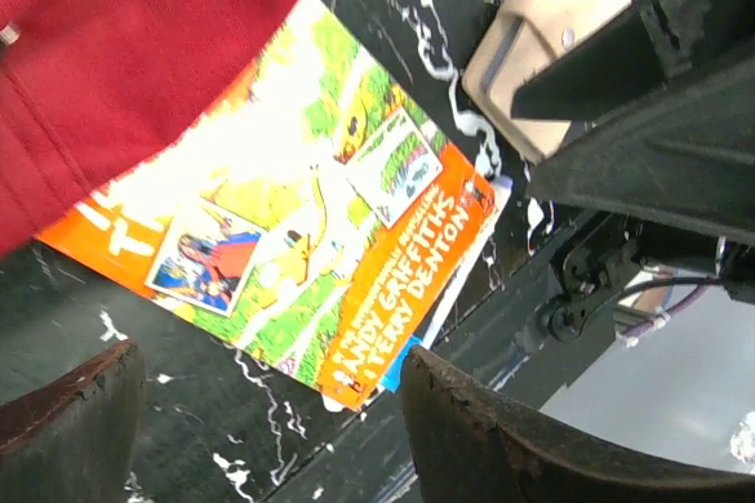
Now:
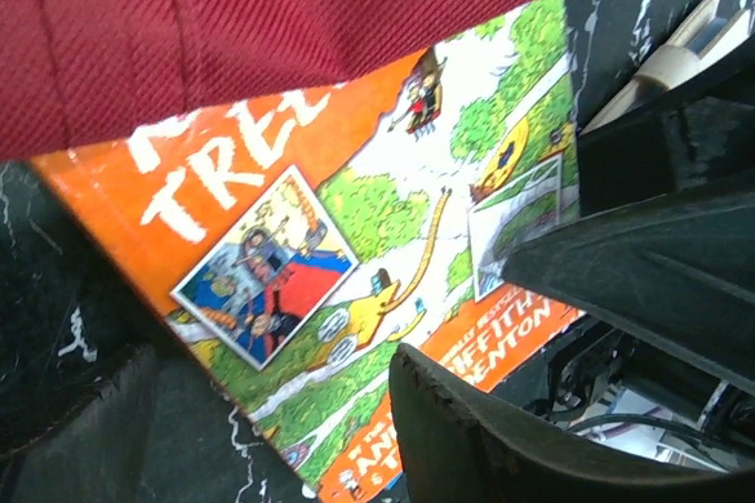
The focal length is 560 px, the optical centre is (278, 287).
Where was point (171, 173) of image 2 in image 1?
[115, 222]
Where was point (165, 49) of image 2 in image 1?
[64, 175]
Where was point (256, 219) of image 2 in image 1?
[180, 230]
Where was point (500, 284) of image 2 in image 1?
[405, 209]
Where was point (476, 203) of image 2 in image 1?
[345, 164]
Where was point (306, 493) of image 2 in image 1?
[328, 407]
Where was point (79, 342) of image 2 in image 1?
[113, 330]
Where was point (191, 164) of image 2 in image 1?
[124, 214]
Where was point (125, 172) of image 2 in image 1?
[92, 230]
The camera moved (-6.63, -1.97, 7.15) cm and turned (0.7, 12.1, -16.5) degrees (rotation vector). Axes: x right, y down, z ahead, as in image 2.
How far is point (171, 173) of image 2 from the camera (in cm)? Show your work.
In image 1: (115, 222)
Lens distortion: small
Without the rotation = (115, 222) rotated by (-0.7, -12.1, 16.5) degrees = (6, 158)
Disparity in x = 6 - 171 = -165 px
Pixels from centre = 6 - 278 = -272 px
Depth = (focal length * move right - pixels from centre * move ahead) / disparity = (560 * (-6.63) - (-272) * 7.15) / (-165) = (-3712.8 - (-1944.8)) / (-165) = -1768 / (-165) = 10.7 cm
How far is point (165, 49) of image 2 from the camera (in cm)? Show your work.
In image 1: (64, 175)
Lens distortion: small
Without the rotation = (64, 175) rotated by (-0.7, -12.1, 16.5) degrees = (-37, 91)
Disparity in x = -37 - 165 = -202 px
Pixels from centre = -37 - 278 = -315 px
Depth = (focal length * move right - pixels from centre * move ahead) / disparity = (560 * (-6.63) - (-315) * 7.15) / (-202) = (-3712.8 - (-2252.25)) / (-202) = -1460.55 / (-202) = 7.2 cm
